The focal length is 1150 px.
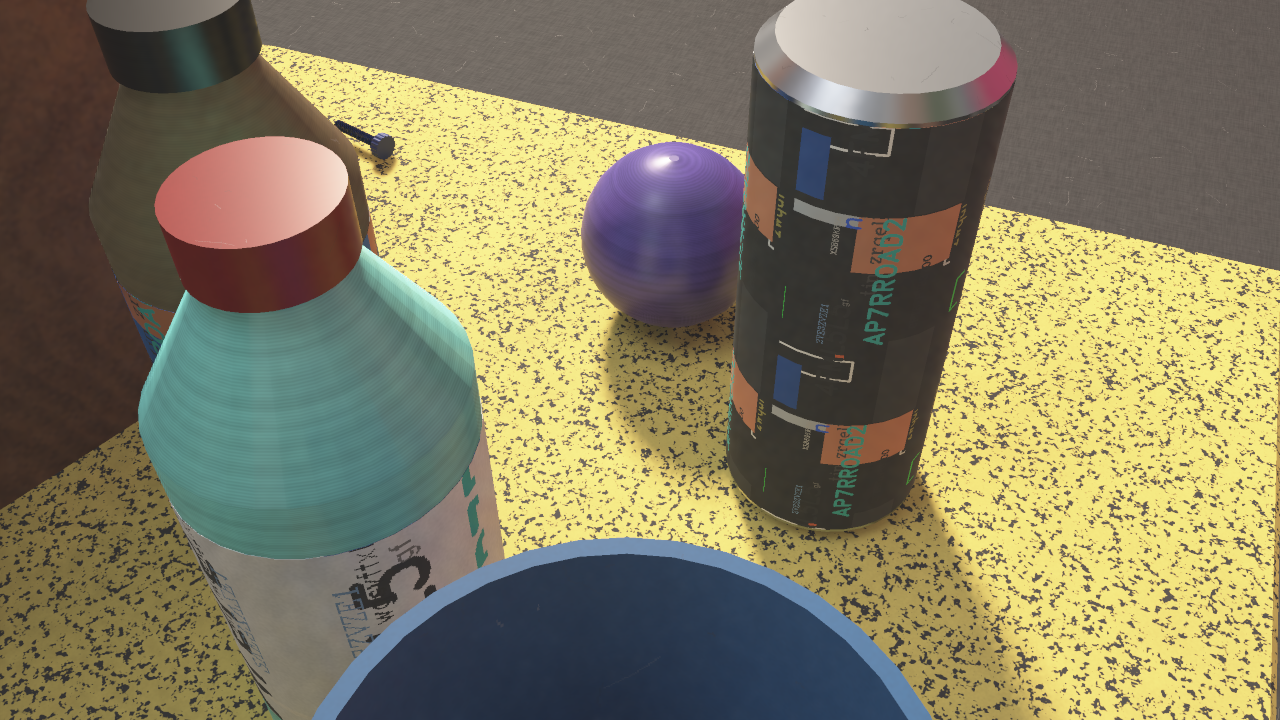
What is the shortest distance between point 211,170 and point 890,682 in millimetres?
131

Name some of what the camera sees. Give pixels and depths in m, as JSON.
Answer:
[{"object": "bottle", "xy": [309, 417], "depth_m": 0.189}, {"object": "ball", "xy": [666, 234], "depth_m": 0.326}]

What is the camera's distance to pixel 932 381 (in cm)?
27.7

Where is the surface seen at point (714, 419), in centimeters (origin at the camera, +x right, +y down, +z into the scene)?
(2.2, 1.8, 33.8)

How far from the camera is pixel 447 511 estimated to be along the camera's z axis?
0.213 meters

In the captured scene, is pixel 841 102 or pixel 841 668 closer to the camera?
pixel 841 668

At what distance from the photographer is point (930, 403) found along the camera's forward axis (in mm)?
285

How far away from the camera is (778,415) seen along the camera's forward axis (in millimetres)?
280

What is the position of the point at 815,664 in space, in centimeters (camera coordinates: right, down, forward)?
(2.5, 4.4, 16.5)

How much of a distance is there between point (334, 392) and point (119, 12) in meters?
0.091

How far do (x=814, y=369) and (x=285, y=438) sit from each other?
0.124 m

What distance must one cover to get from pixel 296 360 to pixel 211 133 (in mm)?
68

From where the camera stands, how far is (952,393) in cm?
34.5

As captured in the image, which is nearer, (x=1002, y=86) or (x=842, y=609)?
(x=1002, y=86)

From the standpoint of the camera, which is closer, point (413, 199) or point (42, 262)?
point (42, 262)

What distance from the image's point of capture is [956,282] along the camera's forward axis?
0.835 feet

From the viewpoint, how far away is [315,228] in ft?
0.579

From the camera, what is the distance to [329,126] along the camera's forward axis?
0.255 m
